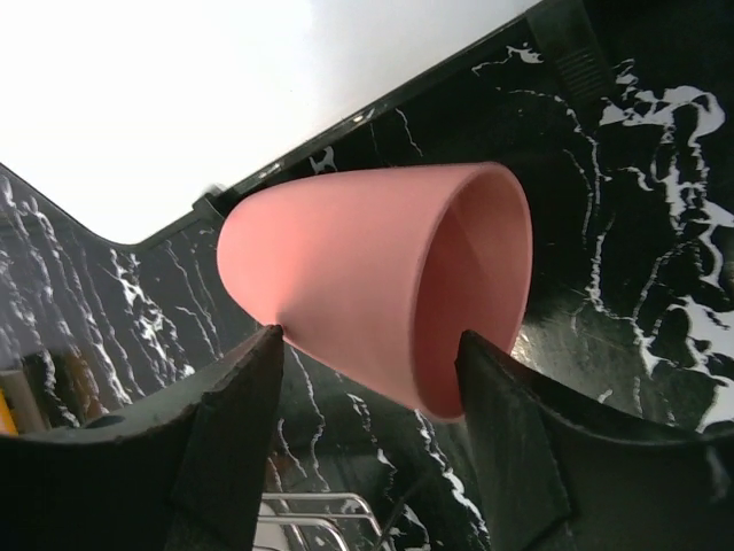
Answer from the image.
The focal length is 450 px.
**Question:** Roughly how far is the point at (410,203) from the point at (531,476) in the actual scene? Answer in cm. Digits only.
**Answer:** 6.8

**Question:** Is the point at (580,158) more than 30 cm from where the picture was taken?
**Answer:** no

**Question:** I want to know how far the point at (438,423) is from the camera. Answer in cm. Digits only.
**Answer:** 21.2

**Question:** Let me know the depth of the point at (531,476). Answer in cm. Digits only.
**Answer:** 8.0

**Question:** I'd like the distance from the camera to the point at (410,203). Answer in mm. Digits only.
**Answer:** 116

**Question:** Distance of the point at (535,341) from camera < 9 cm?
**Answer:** no

